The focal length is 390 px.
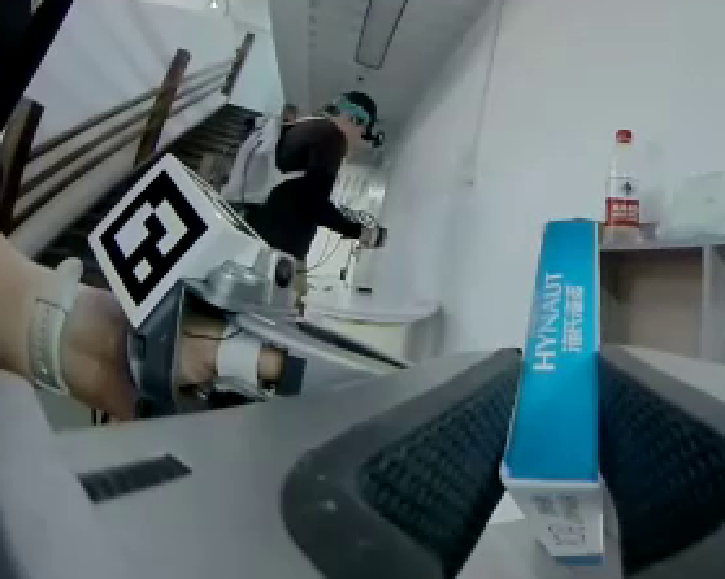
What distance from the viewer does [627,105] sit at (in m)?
0.658

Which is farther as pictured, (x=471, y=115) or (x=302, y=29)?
(x=302, y=29)

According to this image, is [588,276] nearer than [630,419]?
No

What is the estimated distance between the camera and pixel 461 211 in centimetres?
177.5

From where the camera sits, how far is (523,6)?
55.13 inches

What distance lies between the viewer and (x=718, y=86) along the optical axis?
40.2 cm

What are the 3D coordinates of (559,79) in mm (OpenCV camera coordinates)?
(575, -647, 991)

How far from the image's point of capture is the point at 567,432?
0.097 m

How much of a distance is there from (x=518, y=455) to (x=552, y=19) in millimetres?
1548

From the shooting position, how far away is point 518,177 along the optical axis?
1.210 meters

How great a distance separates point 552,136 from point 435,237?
1140 millimetres

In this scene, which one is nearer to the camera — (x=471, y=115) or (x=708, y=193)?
(x=708, y=193)

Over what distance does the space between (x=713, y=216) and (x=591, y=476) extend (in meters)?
0.458

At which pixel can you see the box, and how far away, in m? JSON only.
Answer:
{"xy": [554, 351], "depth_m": 0.106}

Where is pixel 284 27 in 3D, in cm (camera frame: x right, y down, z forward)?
(-91.9, -230.3, 336.4)

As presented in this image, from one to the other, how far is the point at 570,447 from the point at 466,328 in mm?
1463

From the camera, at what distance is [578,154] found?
85.8 centimetres

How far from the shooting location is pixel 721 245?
32.5 cm
